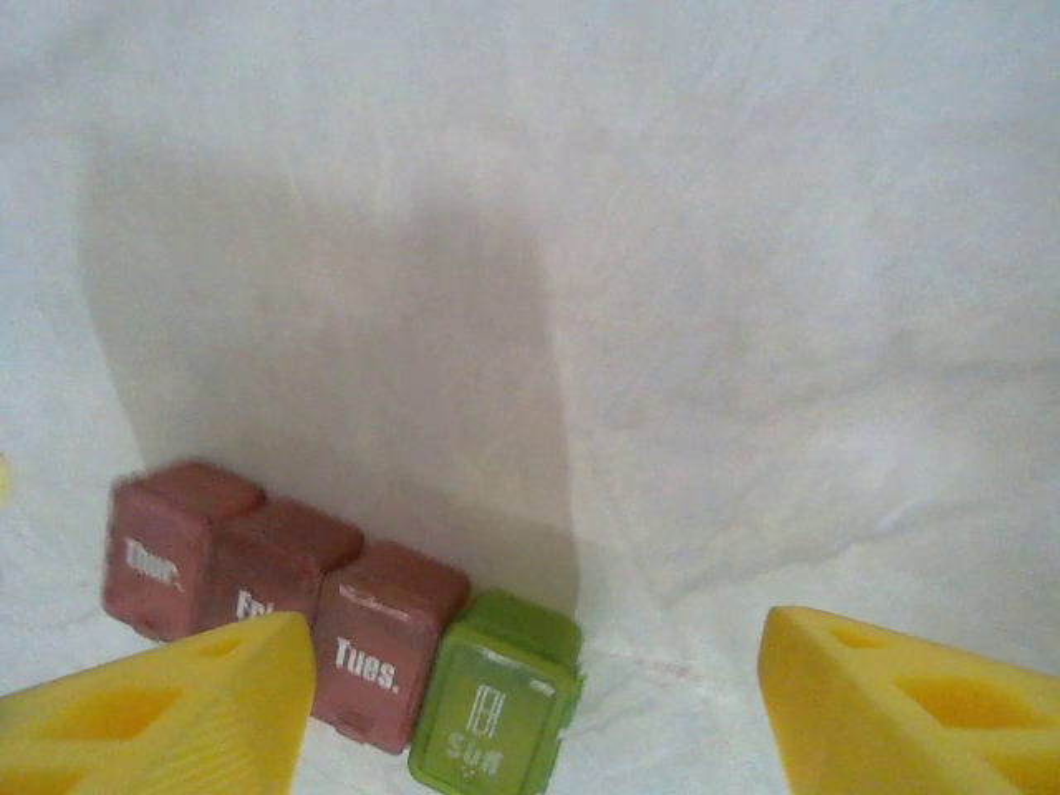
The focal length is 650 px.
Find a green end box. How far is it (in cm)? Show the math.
Location: (505, 683)
Endpoints: (431, 679), (570, 719)
Span in pixels = sqrt((570 - 431)^2 + (719 - 679)^2) = 145 px
Real span ≈ 2.9 cm
Depth = focal length * real span / span in pixels = 650 * 2.9 / 145 = 13.0 cm
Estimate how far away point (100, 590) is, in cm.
18.9
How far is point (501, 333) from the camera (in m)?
0.14
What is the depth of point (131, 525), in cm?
15.0
